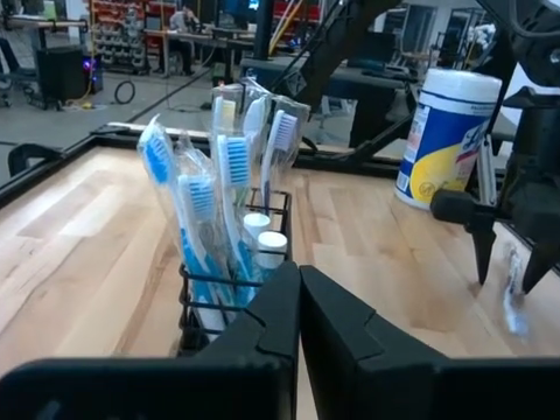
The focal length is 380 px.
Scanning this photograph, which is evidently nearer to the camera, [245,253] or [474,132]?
[245,253]

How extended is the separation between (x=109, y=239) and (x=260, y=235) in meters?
0.27

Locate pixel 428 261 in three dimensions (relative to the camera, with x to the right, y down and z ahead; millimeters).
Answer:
(216, 76, 559)

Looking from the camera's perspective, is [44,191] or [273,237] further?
[44,191]

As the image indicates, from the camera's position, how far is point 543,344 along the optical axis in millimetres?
432

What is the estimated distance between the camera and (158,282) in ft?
1.43

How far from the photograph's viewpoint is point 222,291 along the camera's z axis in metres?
0.28

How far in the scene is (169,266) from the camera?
46.5 cm

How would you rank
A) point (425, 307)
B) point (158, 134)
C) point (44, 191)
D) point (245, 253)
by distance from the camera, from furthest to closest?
point (44, 191)
point (425, 307)
point (245, 253)
point (158, 134)

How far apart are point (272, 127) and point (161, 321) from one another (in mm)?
230

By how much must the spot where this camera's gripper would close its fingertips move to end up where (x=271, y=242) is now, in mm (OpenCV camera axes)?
(-13, 7, 212)

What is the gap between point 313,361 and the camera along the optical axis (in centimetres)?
8.6

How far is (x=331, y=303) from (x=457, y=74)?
2.149ft

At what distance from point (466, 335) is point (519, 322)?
85 millimetres

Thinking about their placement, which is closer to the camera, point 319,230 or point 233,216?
point 233,216

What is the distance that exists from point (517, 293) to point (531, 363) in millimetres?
564

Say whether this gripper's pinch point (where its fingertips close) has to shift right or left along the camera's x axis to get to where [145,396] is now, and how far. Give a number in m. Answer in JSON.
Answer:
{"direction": "left", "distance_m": 0.018}

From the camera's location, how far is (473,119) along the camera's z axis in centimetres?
63.1

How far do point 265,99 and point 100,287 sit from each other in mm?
281

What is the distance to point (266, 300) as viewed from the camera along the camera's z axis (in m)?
0.08

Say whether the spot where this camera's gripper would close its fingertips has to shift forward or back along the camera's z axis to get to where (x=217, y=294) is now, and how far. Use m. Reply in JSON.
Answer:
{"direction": "forward", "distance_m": 0.176}

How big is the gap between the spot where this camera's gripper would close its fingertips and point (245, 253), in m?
0.17

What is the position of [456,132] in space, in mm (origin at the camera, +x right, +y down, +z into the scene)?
(295, -130, 644)

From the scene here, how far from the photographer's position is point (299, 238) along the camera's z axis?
574mm

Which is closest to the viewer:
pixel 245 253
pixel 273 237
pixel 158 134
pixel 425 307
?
pixel 158 134

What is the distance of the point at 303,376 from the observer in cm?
36.2

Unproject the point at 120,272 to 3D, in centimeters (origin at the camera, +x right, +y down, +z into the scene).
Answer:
(-19.0, 7.4, 44.1)
